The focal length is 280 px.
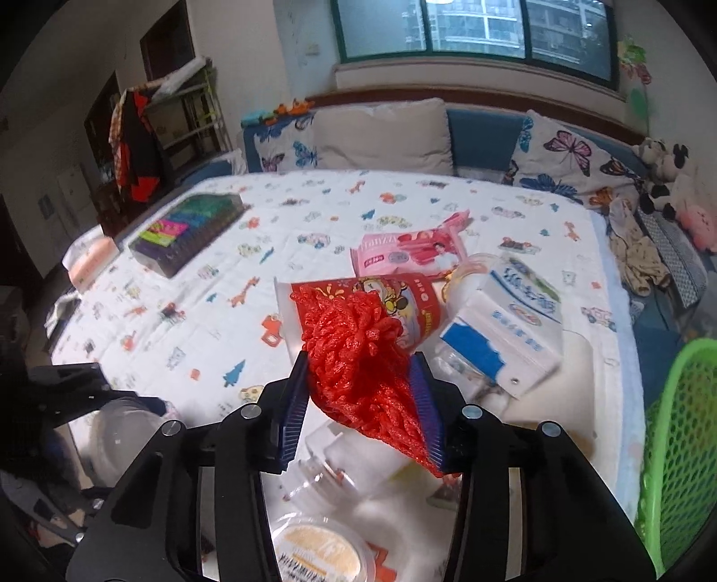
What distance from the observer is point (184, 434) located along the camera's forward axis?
0.059 meters

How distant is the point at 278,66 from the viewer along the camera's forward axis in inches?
45.60

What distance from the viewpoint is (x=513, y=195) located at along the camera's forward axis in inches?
16.10

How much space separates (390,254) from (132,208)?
166.6 cm

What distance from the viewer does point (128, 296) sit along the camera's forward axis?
14.01 inches

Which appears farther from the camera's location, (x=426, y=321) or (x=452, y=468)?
(x=426, y=321)

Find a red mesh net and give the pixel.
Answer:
(358,353)

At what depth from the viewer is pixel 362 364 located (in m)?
0.119

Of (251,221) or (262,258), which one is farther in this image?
(251,221)

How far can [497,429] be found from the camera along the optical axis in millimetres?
66

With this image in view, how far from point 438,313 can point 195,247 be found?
0.407m

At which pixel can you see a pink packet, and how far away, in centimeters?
[408, 255], 27.9 centimeters

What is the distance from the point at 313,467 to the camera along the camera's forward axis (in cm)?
16.5

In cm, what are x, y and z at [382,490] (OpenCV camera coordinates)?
(1.4, 13.5, 14.9)

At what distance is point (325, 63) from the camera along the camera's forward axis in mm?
1453

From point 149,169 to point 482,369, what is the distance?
1.770m

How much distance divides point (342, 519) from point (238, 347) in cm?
18.8

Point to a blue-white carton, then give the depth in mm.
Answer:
(506, 331), 130 mm

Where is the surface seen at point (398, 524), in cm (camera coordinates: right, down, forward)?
(2.4, 15.3, 12.9)

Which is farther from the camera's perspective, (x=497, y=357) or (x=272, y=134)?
(x=272, y=134)

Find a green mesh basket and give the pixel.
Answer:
(676, 442)
